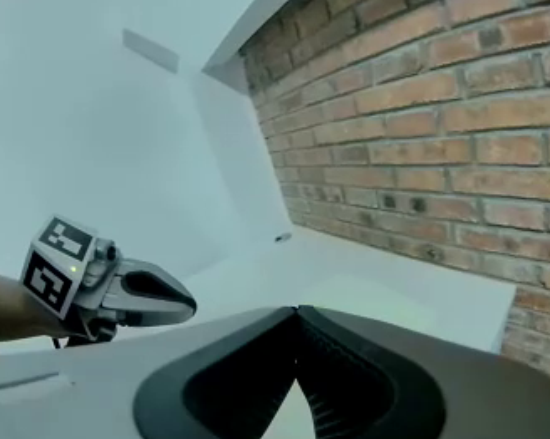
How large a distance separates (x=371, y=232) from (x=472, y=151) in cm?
35.6

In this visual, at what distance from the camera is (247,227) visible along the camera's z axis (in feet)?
3.253

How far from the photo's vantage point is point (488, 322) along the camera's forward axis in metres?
0.336

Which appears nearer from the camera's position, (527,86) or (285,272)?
(527,86)

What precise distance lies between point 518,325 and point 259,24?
0.956 m

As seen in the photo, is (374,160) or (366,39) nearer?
(366,39)

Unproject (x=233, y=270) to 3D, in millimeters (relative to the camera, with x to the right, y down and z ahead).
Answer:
(-139, 173, 854)

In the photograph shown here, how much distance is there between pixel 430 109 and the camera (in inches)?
14.94

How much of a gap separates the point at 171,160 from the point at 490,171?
0.938 metres

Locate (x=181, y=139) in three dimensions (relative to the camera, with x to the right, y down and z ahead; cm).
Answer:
(-34.9, -28.9, 88.5)

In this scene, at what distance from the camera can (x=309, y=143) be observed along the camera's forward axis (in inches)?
28.32

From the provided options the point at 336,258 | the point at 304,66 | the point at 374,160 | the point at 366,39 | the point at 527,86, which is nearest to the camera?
the point at 527,86

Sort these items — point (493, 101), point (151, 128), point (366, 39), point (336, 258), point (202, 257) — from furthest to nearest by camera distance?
point (202, 257) > point (151, 128) > point (336, 258) > point (366, 39) > point (493, 101)

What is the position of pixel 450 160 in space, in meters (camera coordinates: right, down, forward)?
(0.322, -0.104, 0.391)

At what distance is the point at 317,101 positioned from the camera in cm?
60.9

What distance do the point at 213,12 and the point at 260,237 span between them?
790mm

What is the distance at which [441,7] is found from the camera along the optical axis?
266 mm

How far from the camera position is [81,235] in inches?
9.99

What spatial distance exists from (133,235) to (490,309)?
1.049m

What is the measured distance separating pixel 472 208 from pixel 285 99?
1.925 ft

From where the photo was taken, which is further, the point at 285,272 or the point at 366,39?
the point at 285,272

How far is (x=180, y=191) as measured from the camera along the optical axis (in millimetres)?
912

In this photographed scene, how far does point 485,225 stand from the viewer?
38.3 cm
